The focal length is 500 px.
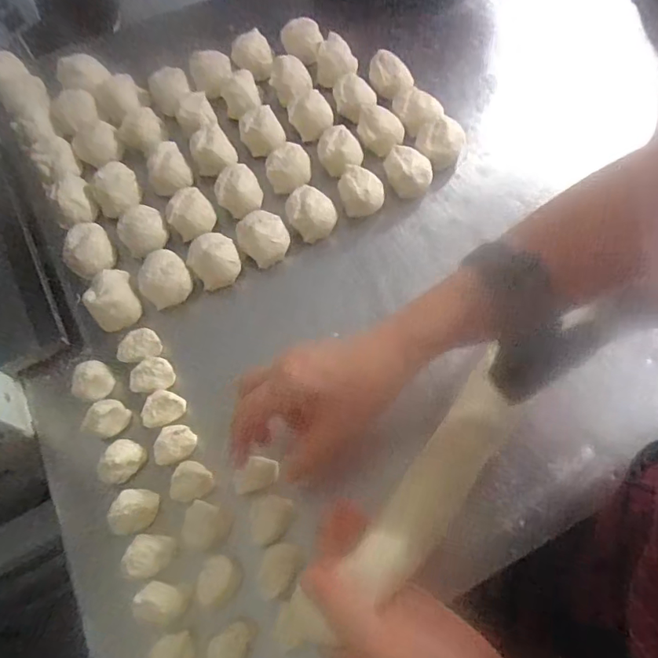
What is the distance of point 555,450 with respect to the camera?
0.41m

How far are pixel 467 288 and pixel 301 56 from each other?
43.6cm

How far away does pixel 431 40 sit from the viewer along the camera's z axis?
636mm

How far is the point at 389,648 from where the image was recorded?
275mm

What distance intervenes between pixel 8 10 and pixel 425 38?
0.91 metres

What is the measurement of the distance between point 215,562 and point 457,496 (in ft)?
0.61

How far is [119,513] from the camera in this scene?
0.38m

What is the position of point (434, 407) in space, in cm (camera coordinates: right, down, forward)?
(10.0, 7.5, 47.1)

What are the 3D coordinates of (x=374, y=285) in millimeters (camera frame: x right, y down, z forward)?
(46, -43, 493)

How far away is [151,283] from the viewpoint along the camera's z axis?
1.536 ft

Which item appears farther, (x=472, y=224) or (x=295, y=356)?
(x=472, y=224)

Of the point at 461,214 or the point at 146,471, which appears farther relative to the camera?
the point at 461,214

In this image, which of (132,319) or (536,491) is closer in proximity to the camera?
(536,491)

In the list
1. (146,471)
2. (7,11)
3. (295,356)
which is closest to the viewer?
(295,356)

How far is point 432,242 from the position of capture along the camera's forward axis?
51.3 cm

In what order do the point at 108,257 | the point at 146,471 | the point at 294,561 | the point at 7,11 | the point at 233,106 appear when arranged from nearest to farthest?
1. the point at 294,561
2. the point at 146,471
3. the point at 108,257
4. the point at 233,106
5. the point at 7,11

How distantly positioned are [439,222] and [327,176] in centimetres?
14.2

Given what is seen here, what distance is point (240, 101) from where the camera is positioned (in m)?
0.57

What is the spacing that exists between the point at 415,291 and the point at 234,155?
0.815 feet

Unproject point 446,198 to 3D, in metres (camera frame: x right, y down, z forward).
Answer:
(0.128, -0.142, 0.541)

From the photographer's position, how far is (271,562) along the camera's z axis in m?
0.37

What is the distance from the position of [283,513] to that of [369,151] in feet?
1.32

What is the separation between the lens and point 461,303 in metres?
0.32
